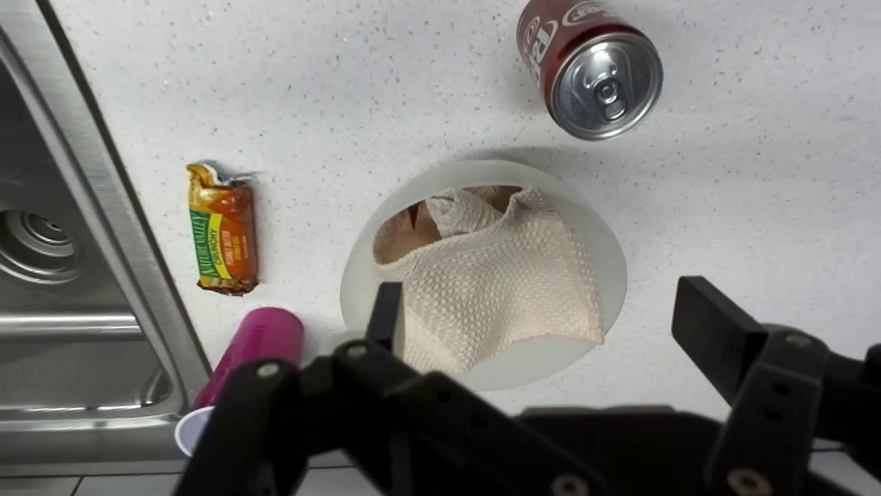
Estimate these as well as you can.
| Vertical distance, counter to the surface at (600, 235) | 88 millimeters |
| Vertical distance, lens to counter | 337 millimeters |
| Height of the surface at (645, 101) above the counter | 102 millimeters |
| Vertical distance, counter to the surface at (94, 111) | 0 millimeters |
